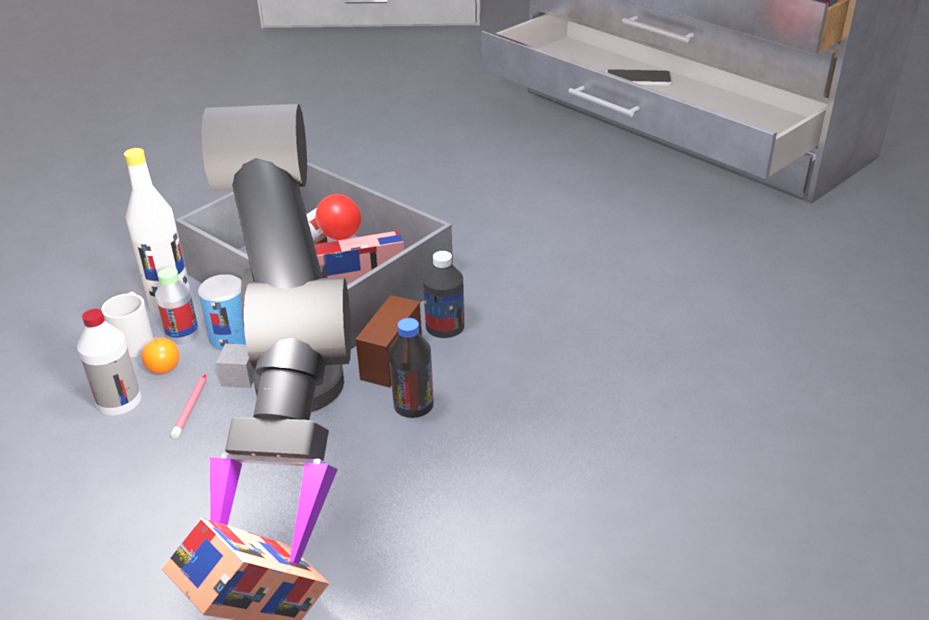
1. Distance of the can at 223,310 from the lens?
1.6 metres
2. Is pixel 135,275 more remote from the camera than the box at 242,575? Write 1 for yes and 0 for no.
1
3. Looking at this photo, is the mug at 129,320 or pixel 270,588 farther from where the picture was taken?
the mug at 129,320
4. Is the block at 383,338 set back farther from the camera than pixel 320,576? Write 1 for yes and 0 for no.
1
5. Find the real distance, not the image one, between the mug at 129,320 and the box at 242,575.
0.7 metres
